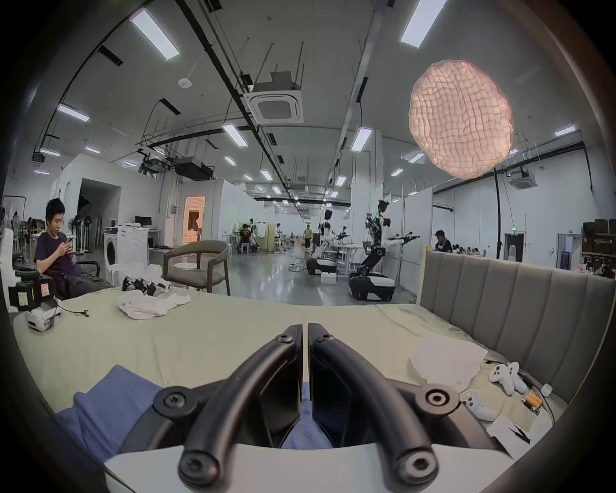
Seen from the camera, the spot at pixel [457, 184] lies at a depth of 5.7 m.
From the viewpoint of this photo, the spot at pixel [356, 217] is 6.0 m away.
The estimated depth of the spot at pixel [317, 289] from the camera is 3.1 m.
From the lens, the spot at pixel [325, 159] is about 7.8 m away.
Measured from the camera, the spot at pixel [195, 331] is 0.6 m away.
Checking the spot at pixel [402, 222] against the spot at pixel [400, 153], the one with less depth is the spot at pixel [402, 222].
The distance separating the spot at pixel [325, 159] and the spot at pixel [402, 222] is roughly 5.8 m.
